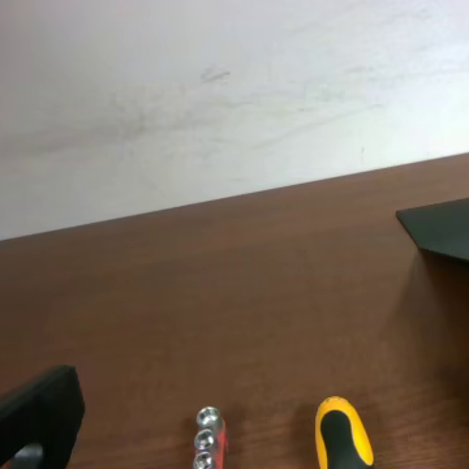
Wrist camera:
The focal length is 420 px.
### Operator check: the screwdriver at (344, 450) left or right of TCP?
right

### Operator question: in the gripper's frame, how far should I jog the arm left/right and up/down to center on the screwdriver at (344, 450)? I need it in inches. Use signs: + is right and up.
(1.3, -5.2)

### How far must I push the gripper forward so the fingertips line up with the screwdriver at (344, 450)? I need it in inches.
3.3

